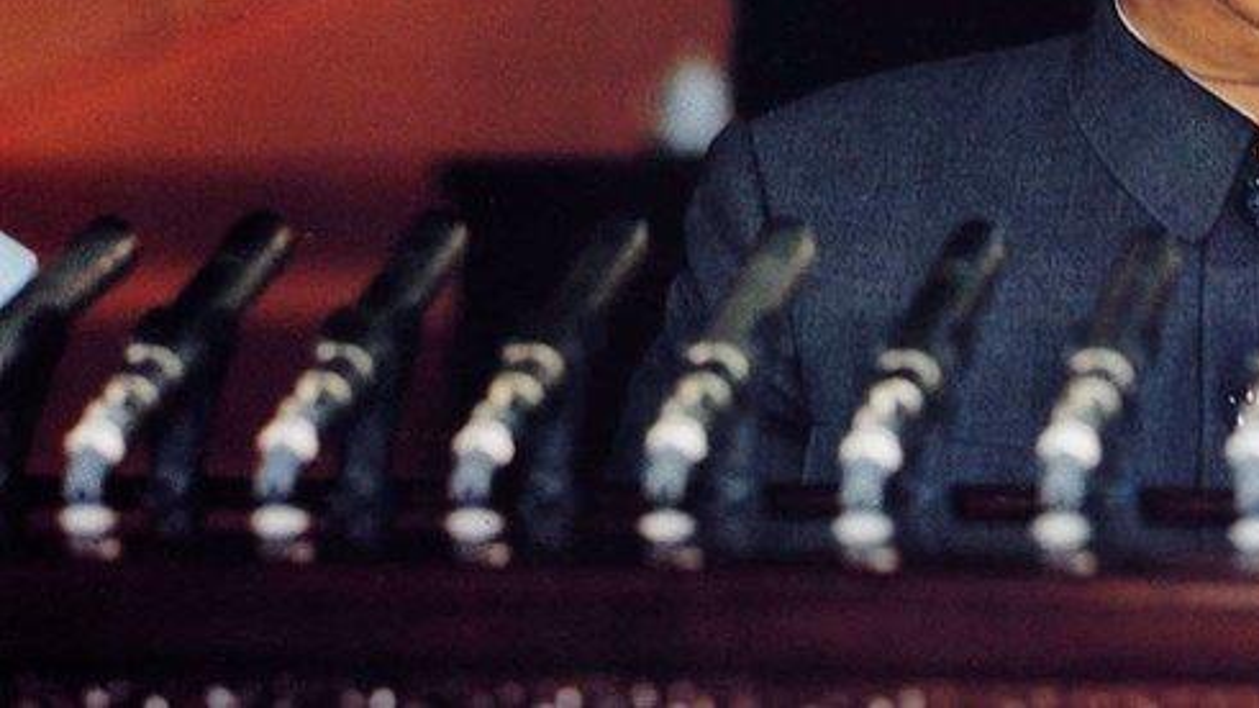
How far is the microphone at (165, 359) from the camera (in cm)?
363.4
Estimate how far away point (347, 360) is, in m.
3.63
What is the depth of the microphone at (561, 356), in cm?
363.1
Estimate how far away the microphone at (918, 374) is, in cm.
362.4
